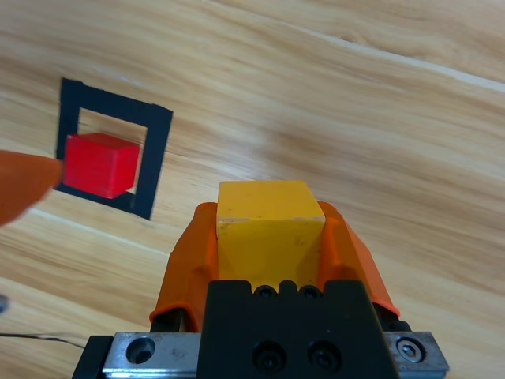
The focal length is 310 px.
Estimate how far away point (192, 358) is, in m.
0.07
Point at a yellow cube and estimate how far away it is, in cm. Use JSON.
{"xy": [268, 225], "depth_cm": 12.2}
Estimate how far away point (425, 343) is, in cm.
7.8
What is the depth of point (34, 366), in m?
0.36
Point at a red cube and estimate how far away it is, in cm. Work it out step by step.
Pixel: (99, 164)
Endpoints: (65, 155), (136, 173)
Span in the image = √((136 − 65)² + (173 − 155)²) = 73 px
Actual span ≈ 5.6 cm
Distance = focal length × actual span / span in the image = 310 × 5.6 / 73 = 23.8 cm
